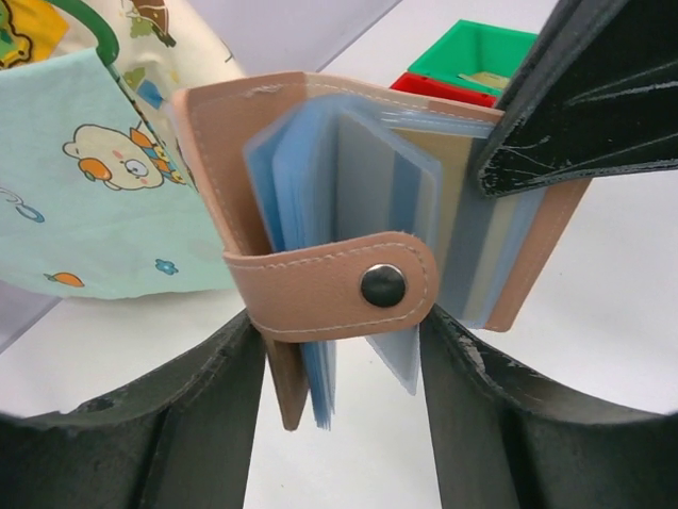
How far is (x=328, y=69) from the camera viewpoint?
0.805 meters

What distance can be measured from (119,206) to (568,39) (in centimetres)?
39.2

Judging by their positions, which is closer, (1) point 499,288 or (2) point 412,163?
(2) point 412,163

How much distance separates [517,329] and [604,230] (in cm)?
14.6

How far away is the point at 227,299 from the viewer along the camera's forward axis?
0.577 m

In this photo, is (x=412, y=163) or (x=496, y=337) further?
(x=496, y=337)

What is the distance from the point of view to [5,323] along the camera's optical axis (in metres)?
0.656

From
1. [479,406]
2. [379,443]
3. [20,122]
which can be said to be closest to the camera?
[479,406]

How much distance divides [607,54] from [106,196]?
1.295ft

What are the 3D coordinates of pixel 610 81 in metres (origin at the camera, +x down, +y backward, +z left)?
(-0.044, -0.114, -0.069)

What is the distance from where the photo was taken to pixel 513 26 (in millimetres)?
716

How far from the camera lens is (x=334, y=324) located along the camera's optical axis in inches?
4.35

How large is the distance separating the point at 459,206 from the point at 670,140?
62 millimetres

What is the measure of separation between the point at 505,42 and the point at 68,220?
55.8 cm

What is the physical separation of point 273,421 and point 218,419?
1.306 feet

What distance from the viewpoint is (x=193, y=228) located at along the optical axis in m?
0.432

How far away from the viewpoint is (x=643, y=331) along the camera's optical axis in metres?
0.408

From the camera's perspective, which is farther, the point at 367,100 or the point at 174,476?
the point at 367,100

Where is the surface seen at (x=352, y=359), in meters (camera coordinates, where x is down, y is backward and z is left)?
(0.110, -0.481, -0.015)

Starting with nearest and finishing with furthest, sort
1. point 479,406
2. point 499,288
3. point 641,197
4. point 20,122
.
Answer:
point 479,406 → point 499,288 → point 20,122 → point 641,197

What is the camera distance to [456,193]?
0.509ft

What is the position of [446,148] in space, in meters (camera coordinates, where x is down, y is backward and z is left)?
(-0.033, -0.144, -0.034)

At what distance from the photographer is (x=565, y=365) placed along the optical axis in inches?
16.27
